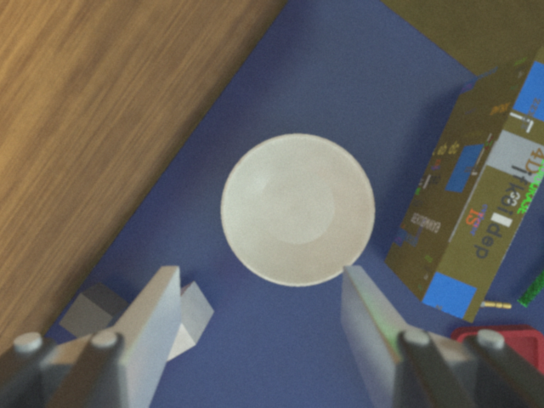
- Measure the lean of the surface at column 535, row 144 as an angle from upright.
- around 90 deg
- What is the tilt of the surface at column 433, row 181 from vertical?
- around 0 deg
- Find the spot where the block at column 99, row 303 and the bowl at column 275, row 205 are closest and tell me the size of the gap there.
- around 154 mm
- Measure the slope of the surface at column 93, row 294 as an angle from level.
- around 90 deg
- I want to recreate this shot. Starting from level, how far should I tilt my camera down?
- around 84 deg
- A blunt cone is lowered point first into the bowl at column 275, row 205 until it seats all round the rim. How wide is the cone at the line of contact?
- around 152 mm
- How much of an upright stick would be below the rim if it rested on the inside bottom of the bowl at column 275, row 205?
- around 45 mm
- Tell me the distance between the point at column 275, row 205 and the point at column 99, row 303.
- around 224 mm
